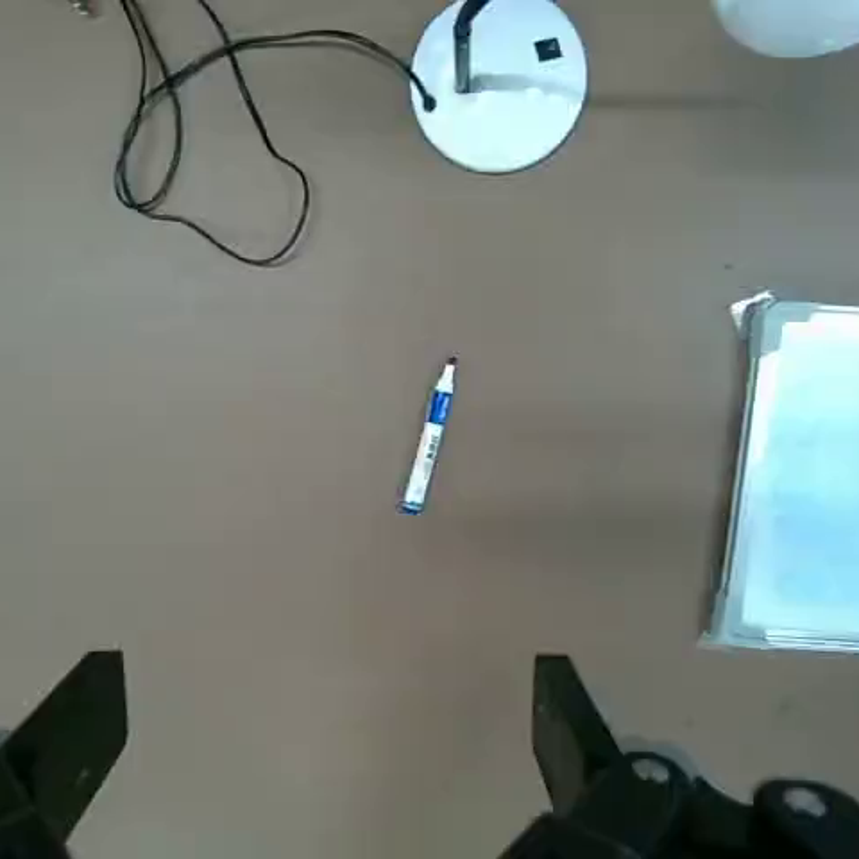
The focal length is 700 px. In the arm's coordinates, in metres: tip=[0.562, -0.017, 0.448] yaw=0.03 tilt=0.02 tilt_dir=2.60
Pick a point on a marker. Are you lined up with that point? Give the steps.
Marker: pixel (430, 442)
Where the gripper would land: (380, 439)
Offset right in the picture ≈ 0.043 m
Offset up in the picture ≈ -0.001 m
Picture right, in the arm's axes = (cos(yaw), sin(yaw)) = (cos(0.03), sin(0.03)) = (1.000, 0.030)
Picture up, in the arm's axes = (-sin(yaw), cos(yaw)) = (-0.030, 1.000)
Move = offset right * picture right + offset up * picture up = 0.043 * (1.000, 0.030) + (-0.001) * (-0.030, 1.000) = (0.043, 0.000) m
Goal = tip + move = (0.562, -0.017) + (0.043, 0.000) = (0.605, -0.017) m
Length of the move = sqrt(0.043^2 + 0.000^2) = 0.043 m
Lined up (within 0.02 m)? 0.043 >= 0.02, so no
